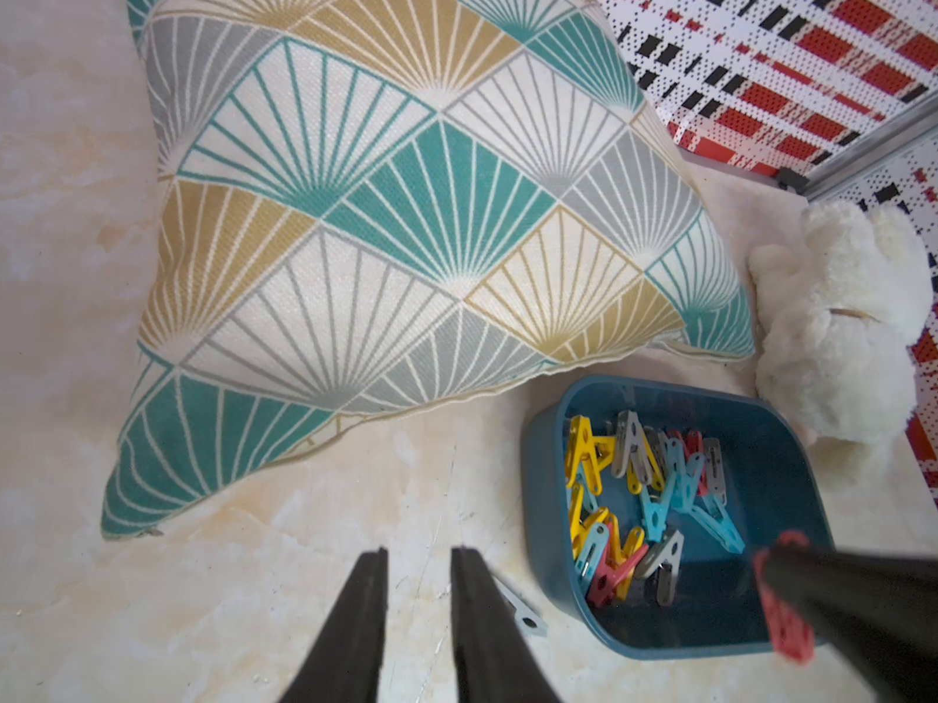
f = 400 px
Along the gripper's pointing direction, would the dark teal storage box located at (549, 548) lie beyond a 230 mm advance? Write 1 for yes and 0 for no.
0
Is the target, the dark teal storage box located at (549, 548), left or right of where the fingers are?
Should be right.
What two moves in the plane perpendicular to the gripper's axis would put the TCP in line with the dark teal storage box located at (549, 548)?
Go 88 mm right and 140 mm down.
